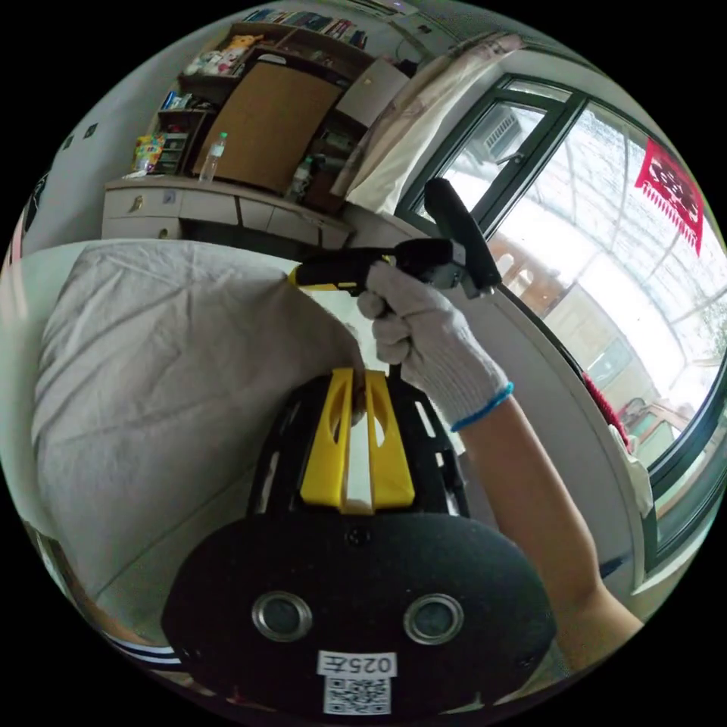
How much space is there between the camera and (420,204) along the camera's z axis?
1.13 m

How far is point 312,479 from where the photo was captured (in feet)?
0.21

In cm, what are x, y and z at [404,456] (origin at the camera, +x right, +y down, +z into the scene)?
(1.3, 3.1, 7.2)

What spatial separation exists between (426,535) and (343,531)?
0.02 meters

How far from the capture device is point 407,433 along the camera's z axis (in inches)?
3.20

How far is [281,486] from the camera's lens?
6.2cm

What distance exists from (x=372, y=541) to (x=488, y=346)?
738mm

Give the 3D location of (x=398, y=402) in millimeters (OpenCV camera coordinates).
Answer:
(15, 15, 98)

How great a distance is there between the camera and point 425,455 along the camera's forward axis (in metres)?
0.07

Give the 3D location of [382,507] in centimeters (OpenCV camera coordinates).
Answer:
(0.5, 4.3, 5.9)

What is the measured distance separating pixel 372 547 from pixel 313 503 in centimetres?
2.5

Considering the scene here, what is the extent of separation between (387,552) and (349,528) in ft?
0.04

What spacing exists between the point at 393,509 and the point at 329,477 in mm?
23

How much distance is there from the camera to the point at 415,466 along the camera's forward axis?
0.225 ft

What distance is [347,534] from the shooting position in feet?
0.15

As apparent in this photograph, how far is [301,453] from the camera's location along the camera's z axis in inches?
2.85

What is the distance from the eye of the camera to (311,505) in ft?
0.19
